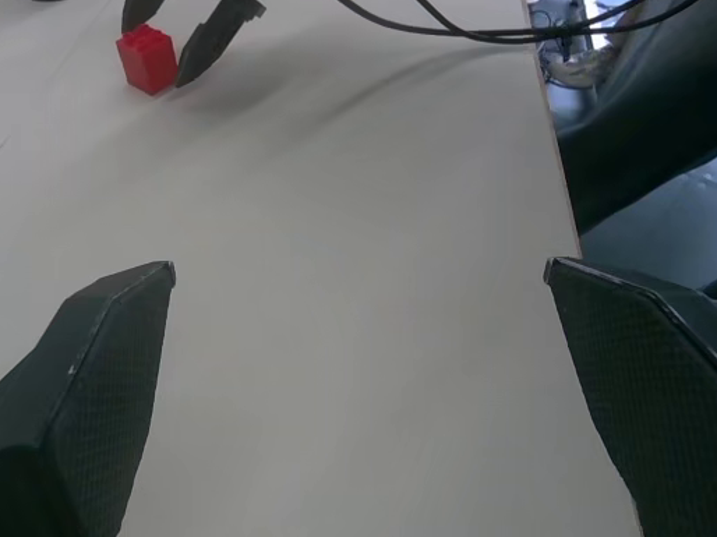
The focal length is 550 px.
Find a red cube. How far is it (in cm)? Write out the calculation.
Position in the image: (147, 50)
Opposite edges: (139, 26), (158, 91)
Span in pixels = sqrt((158 - 139)^2 + (91 - 26)^2) = 68 px
Physical span: about 4.8 cm
Distance from the camera = focal length * physical span / span in pixels = 550 * 4.8 / 68 = 38.8 cm
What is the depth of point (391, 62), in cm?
42.3
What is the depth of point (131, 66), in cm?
41.4
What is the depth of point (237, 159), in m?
0.366
